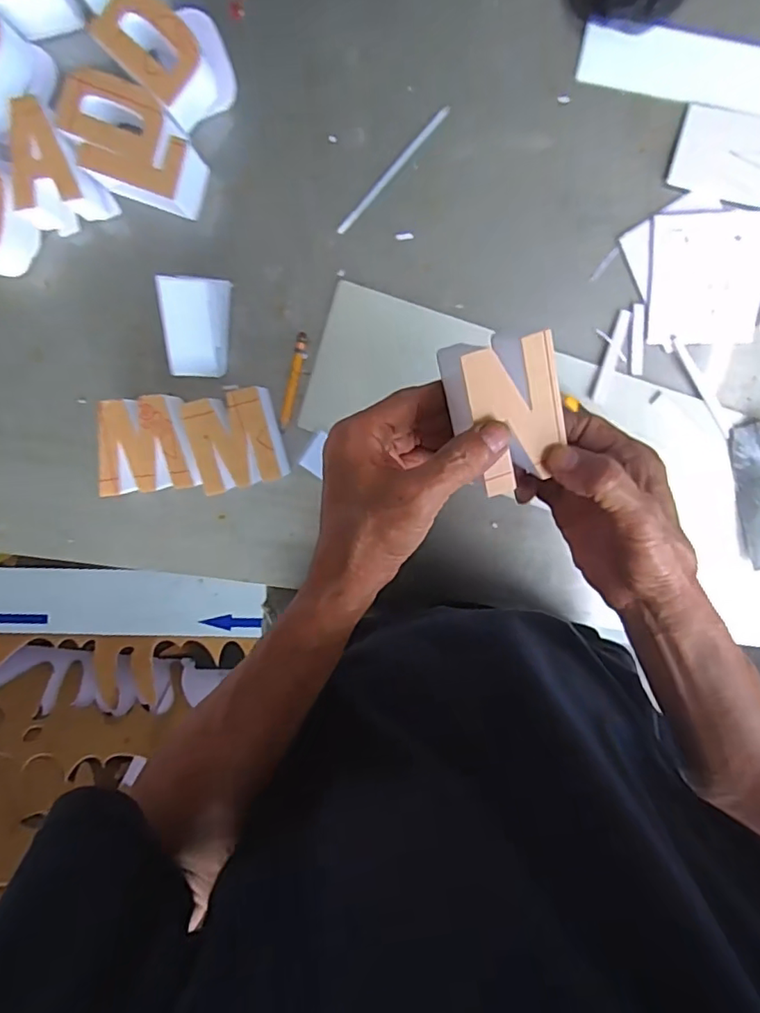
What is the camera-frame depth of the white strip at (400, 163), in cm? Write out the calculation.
Edges: (448, 106), (337, 235)
Physical size across the line of sight ≈ 14.8 cm
Size in the image = √((448 - 337)² + (235 - 106)²) = 170 px
Focal length ≈ 560 px
Distance from the camera = focal length × physical size / size in the image = 560 × 14.8 / 170 = 48.8 cm
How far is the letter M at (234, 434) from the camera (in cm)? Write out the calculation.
Edges: (227, 391), (254, 485)
Physical size across the line of sight ≈ 8.9 cm
Size in the image = √((254 - 227)² + (485 - 391)²) = 98 px
Distance from the camera = focal length × physical size / size in the image = 560 × 8.9 / 98 = 50.9 cm
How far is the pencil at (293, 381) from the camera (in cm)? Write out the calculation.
Edges: (304, 333), (283, 430)
Physical size across the line of sight ≈ 9.2 cm
Size in the image = √((304 - 283)² + (430 - 333)²) = 99 px
Distance from the camera = focal length × physical size / size in the image = 560 × 9.2 / 99 = 52.0 cm
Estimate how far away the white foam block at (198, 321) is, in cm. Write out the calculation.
Edges: (194, 277), (194, 378)
Physical size across the line of sight ≈ 8.8 cm
Size in the image = 378 - 277 = 101 px
Distance from the camera = focal length × physical size / size in the image = 560 × 8.8 / 101 = 48.8 cm
